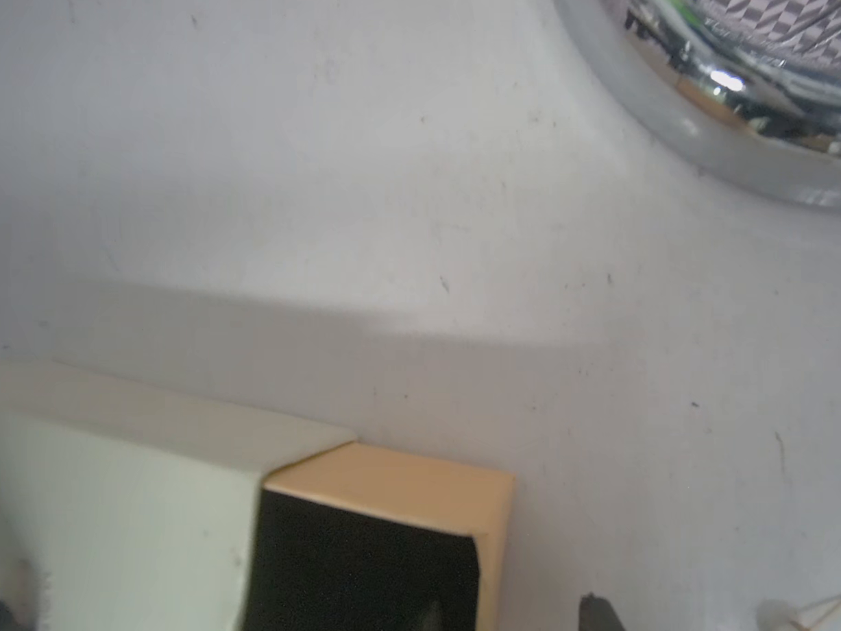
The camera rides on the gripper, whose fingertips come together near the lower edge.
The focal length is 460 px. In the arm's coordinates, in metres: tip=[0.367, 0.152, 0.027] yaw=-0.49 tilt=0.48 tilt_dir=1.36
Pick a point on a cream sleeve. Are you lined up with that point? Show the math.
Cream sleeve: at (40, 537)
Going straight down, the gripper lands at: (487, 619)
Error right in the picture ~ -0.083 m
Error up in the picture ~ 0.019 m
Picture right, in the arm's axes = (cos(yaw), sin(yaw)) = (cos(-0.49), sin(-0.49)) = (0.882, -0.471)
Picture up, in the arm's axes = (-sin(yaw), cos(yaw)) = (0.471, 0.882)
Move = error right * picture right + error up * picture up = -0.083 * (0.882, -0.471) + 0.019 * (0.471, 0.882) = (-0.064, 0.056) m
Goal = tip + move = (0.367, 0.152) + (-0.064, 0.056) = (0.303, 0.208) m
Length of the move = sqrt((-0.064)**2 + 0.056**2) = 0.085 m
Lined up (within 0.02 m)? 0.085 >= 0.02, so no
